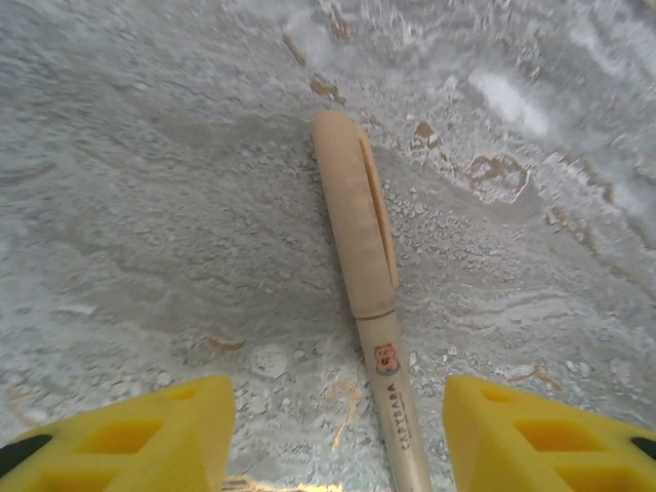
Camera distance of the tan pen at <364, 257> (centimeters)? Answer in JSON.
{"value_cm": 11.3}

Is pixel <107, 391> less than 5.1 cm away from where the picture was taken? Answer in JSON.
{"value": false}

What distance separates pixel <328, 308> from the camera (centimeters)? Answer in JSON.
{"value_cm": 12.2}

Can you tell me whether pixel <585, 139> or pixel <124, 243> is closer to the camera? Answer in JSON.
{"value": "pixel <124, 243>"}

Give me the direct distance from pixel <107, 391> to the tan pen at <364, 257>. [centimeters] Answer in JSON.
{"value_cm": 7.9}

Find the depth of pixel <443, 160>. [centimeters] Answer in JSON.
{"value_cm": 13.0}

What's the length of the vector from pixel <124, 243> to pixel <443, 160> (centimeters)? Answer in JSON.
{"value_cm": 9.9}

